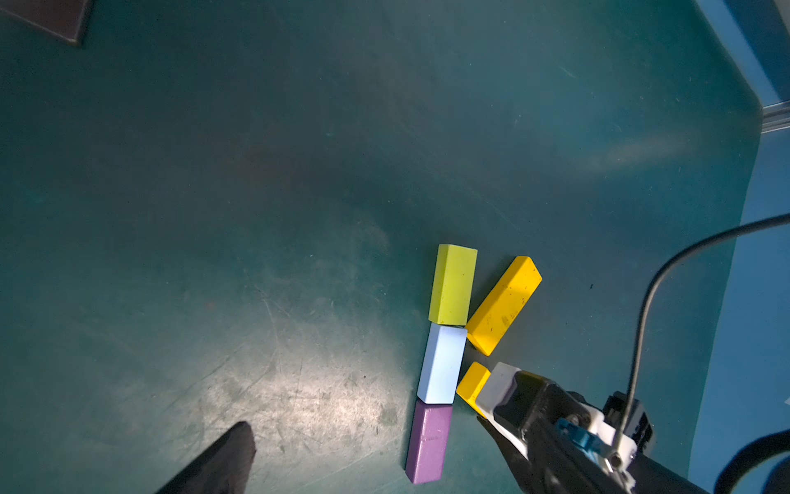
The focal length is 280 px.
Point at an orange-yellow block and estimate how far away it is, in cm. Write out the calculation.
Pixel: (503, 304)
Endpoints: (474, 345), (532, 261)
Size in the image = sqrt((532 - 474)**2 + (345 - 261)**2) = 102 px
Physical size ~ 8.9 cm
Distance = focal length * physical size / size in the image = 280 * 8.9 / 102 = 24.4 cm
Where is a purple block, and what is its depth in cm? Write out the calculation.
Pixel: (432, 415)
Endpoints: (409, 440), (446, 446)
Size in the image = sqrt((446 - 409)**2 + (446 - 440)**2) = 37 px
Physical size ~ 3.2 cm
Distance = focal length * physical size / size in the image = 280 * 3.2 / 37 = 24.2 cm
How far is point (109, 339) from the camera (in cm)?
14.5
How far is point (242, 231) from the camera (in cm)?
16.5
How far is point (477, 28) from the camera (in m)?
0.217
